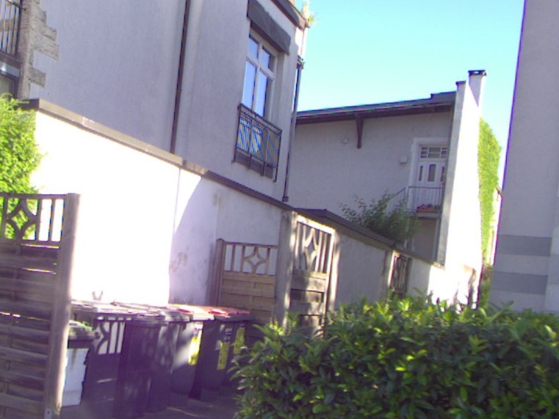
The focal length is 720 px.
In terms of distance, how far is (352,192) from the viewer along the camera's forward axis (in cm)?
3097

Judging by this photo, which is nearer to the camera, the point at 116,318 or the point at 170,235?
the point at 116,318

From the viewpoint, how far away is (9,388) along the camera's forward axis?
5.10m

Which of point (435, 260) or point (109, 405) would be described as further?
point (435, 260)

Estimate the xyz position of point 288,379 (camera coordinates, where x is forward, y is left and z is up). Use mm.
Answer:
(4213, -48, -948)

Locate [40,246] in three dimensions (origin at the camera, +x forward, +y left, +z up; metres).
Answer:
(5.12, 1.75, -0.25)

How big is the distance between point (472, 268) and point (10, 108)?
31.8m

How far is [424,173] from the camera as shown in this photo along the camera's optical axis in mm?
30319

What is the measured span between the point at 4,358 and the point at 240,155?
12.8 metres

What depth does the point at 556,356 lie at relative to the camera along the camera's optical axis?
3.79 m

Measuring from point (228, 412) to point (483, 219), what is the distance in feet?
101

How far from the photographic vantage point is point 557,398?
3.74 metres

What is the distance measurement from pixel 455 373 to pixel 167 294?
16.9ft

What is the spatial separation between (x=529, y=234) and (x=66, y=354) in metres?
9.94

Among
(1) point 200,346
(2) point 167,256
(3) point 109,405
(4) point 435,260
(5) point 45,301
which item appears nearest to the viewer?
(5) point 45,301

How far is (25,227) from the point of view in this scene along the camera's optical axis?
5.35 m

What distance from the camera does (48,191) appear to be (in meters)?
6.23

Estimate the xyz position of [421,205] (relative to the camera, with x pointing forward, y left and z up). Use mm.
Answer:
(30210, -5336, 75)

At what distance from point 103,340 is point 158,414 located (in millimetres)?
1632

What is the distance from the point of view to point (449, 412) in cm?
433

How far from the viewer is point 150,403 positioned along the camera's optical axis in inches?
276

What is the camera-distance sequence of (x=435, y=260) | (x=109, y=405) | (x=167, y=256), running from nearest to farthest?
(x=109, y=405) → (x=167, y=256) → (x=435, y=260)

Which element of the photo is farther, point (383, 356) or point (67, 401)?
point (67, 401)
